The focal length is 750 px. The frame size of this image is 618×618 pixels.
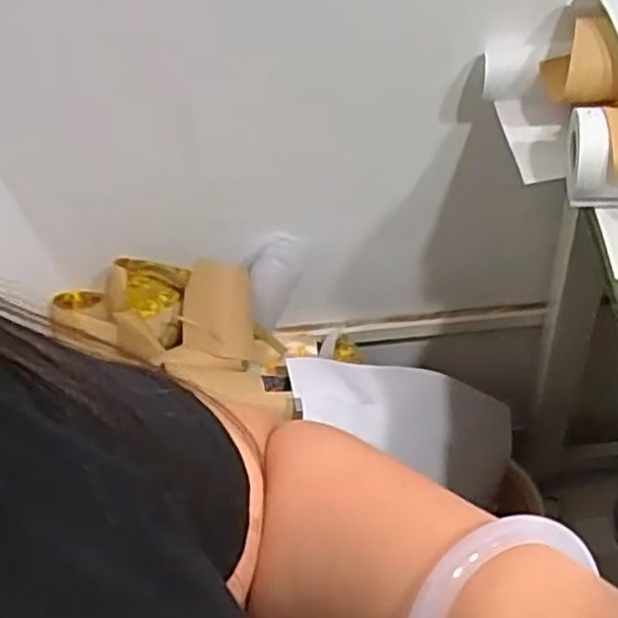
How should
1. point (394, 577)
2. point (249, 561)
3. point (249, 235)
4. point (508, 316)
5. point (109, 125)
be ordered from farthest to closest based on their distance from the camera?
point (508, 316) > point (249, 235) > point (109, 125) > point (249, 561) > point (394, 577)

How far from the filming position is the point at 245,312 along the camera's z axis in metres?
0.909

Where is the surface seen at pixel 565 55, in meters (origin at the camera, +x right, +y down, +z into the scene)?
(0.218, -0.212, 0.636)

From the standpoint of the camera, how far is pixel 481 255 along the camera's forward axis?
0.887 meters

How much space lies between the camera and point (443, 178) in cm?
80.4

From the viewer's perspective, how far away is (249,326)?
3.004ft

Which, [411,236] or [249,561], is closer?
[249,561]

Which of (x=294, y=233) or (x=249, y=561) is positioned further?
(x=294, y=233)

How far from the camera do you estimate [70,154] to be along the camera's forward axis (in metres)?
0.724

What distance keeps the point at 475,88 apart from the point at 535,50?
2.40 inches

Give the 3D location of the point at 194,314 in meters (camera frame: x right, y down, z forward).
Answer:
(-0.128, 0.011, 0.922)

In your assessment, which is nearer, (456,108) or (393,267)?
(456,108)

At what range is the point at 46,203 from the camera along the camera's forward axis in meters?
0.792

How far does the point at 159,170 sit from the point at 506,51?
334 millimetres

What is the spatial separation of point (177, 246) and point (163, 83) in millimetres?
266

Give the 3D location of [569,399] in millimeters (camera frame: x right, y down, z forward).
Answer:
(371, 127, 1019)

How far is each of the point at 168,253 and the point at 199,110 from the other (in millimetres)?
233

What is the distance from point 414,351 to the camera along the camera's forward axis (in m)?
1.007

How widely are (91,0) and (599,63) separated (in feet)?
1.206

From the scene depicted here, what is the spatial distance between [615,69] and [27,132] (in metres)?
0.484

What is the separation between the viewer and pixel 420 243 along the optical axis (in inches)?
34.77

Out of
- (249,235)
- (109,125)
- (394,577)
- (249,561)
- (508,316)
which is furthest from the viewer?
(508,316)

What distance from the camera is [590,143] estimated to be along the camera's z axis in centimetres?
56.3
